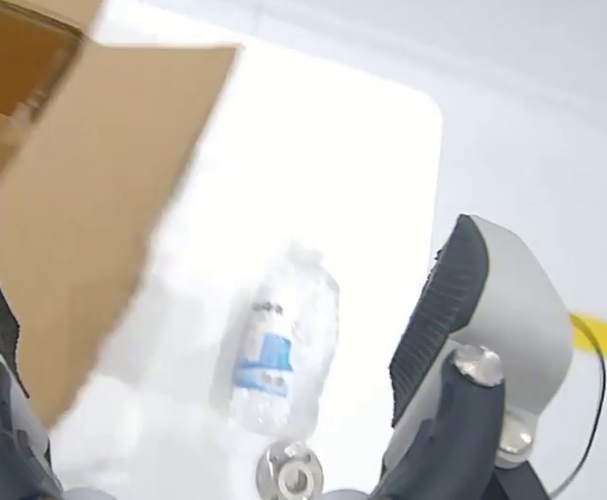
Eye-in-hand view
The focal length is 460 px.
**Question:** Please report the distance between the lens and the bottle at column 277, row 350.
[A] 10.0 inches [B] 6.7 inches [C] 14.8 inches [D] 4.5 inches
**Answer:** C

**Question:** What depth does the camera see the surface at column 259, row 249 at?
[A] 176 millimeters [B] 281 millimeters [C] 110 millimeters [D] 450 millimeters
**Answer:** D

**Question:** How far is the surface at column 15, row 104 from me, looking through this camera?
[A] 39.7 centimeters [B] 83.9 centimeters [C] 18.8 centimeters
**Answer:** A

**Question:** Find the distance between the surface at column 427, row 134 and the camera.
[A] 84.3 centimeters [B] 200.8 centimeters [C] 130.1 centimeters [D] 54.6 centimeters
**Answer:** D

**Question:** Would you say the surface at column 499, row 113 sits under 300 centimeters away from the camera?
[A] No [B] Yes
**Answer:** B

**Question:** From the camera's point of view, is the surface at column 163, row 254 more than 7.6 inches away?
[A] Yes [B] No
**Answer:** A

